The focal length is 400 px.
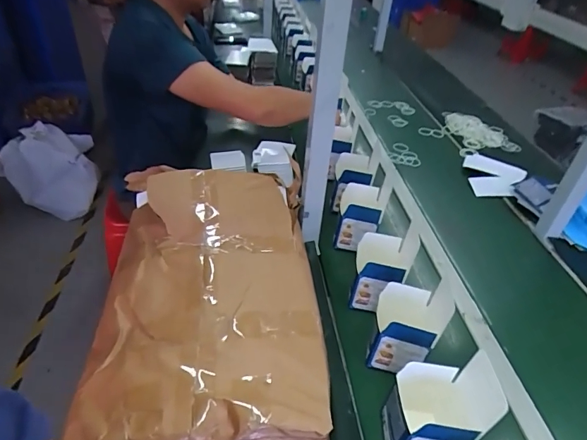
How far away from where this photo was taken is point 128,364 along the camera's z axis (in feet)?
1.815

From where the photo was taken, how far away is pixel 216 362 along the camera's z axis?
1.802ft

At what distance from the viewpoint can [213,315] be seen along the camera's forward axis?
23.89 inches

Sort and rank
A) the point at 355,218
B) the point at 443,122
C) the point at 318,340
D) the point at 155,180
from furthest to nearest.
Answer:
the point at 443,122 > the point at 355,218 > the point at 155,180 > the point at 318,340

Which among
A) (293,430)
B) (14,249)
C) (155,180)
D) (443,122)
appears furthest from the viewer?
(14,249)

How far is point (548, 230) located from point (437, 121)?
22.16 inches

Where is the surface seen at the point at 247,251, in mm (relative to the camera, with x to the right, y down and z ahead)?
(-83, 56, 720)

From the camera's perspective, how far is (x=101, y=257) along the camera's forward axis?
1718 millimetres

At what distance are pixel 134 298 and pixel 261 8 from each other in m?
1.723

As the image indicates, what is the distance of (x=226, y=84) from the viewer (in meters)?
0.927

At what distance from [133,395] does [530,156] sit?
119.3cm

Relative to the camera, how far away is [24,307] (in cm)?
150.4

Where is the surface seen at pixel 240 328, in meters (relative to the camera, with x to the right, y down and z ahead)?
(-0.079, 0.160, 0.596)

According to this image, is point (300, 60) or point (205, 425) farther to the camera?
point (300, 60)

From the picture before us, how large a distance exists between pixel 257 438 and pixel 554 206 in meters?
0.795

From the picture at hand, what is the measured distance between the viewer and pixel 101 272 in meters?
1.697

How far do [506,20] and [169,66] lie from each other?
70.7cm

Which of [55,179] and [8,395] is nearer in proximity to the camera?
[8,395]

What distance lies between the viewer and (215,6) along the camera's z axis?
215.0cm

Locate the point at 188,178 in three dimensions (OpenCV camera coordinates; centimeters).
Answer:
(-20.2, -7.9, 77.2)

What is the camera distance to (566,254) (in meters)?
0.894

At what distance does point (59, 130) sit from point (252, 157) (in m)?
1.228
